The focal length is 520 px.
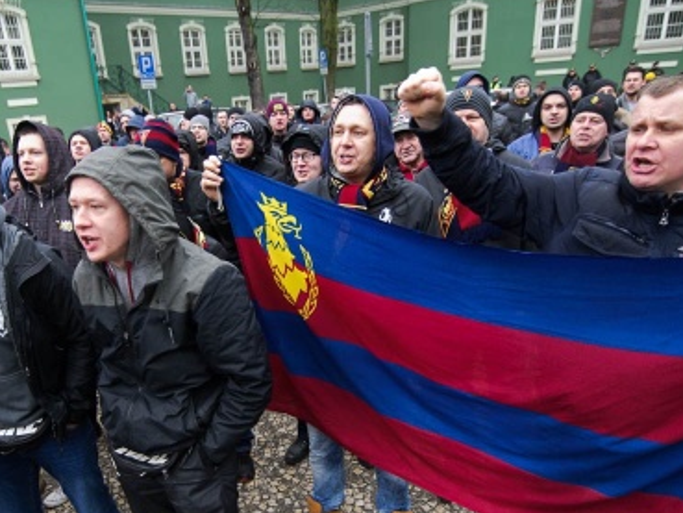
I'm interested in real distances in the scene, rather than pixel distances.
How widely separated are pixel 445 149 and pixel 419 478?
1.43 meters

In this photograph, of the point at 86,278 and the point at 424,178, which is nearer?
the point at 86,278

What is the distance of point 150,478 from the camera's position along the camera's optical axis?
6.43 ft

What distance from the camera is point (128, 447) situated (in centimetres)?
193

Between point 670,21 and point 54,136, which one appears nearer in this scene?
point 54,136

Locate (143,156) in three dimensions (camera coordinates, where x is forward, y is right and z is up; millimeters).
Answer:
(1966, -785, 394)

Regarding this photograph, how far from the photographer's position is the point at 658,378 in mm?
1814

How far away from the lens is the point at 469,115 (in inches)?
165

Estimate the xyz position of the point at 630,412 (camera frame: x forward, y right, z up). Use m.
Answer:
(1.87, 0.95, -0.53)

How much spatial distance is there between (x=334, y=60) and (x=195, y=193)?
50.2 ft

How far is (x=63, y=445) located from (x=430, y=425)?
1673 mm

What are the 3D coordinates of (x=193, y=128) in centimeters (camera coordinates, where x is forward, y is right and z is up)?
(793, -234, 199)

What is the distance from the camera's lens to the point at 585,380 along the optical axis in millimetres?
1889

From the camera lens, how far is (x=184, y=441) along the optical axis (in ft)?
6.29

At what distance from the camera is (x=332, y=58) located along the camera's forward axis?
18.0 metres

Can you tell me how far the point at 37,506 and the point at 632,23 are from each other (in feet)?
89.2

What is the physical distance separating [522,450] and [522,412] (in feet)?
0.55

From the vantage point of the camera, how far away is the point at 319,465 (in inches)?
113

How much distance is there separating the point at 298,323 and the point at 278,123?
607 centimetres

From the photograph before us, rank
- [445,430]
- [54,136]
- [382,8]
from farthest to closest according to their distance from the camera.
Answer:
1. [382,8]
2. [54,136]
3. [445,430]

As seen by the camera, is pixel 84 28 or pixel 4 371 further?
pixel 84 28

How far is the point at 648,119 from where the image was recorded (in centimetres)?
187

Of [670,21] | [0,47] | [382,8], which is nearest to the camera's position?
[0,47]
